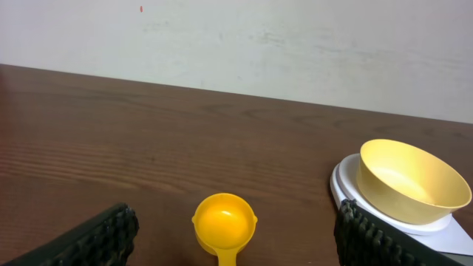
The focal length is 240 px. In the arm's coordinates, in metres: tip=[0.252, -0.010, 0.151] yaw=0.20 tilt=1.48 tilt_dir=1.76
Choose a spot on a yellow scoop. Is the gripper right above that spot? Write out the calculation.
Yellow scoop: at (224, 219)
Spot straight below the gripper: below the image
Offset right in the image ≈ 0.006 m
Offset up in the image ≈ 0.119 m
Image right, in the arm's axes = (cos(yaw), sin(yaw)) = (cos(0.20), sin(0.20)) = (0.980, 0.199)
Image up, in the arm's axes = (-sin(yaw), cos(yaw)) = (-0.199, 0.980)
Move = offset right · image right + offset up · image up = 0.006 · (0.980, 0.199) + 0.119 · (-0.199, 0.980) = (-0.018, 0.118) m
Goal = tip + move = (0.252, -0.010) + (-0.018, 0.118) = (0.234, 0.108) m
Distance to move = √((-0.018)² + 0.118²) = 0.119 m
Lined up (within 0.02 m)? 0.119 ≥ 0.02, so no
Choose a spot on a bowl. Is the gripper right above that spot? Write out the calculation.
Bowl: at (411, 185)
Spot straight below the gripper: below the image
Offset right in the image ≈ 0.253 m
Offset up in the image ≈ 0.177 m
Image right, in the arm's axes = (cos(yaw), sin(yaw)) = (cos(0.20), sin(0.20)) = (0.980, 0.199)
Image up, in the arm's axes = (-sin(yaw), cos(yaw)) = (-0.199, 0.980)
Move = offset right · image right + offset up · image up = 0.253 · (0.980, 0.199) + 0.177 · (-0.199, 0.980) = (0.213, 0.224) m
Goal = tip + move = (0.252, -0.010) + (0.213, 0.224) = (0.465, 0.214) m
Distance to move = √(0.213² + 0.224²) = 0.309 m
Lined up (within 0.02 m)? 0.309 ≥ 0.02, so no
